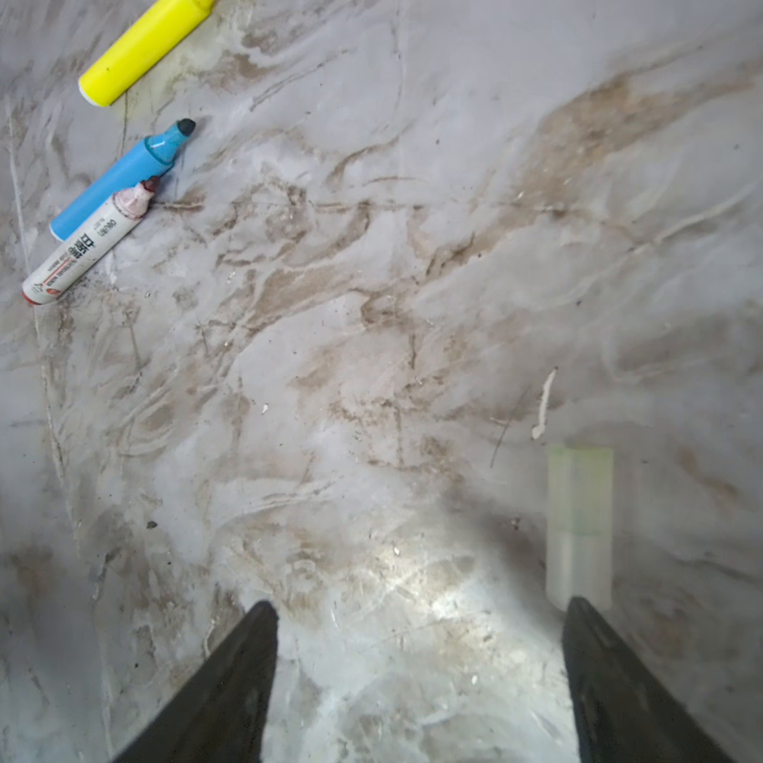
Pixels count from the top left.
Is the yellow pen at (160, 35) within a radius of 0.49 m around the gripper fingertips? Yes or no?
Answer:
yes
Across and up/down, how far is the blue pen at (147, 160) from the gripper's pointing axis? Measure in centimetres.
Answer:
left: 12.8 cm, up: 8.2 cm
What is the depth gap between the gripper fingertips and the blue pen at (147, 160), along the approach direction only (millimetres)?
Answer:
approx. 167 mm
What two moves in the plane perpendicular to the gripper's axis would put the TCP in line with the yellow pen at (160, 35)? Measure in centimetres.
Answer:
left: 12.6 cm, up: 13.4 cm
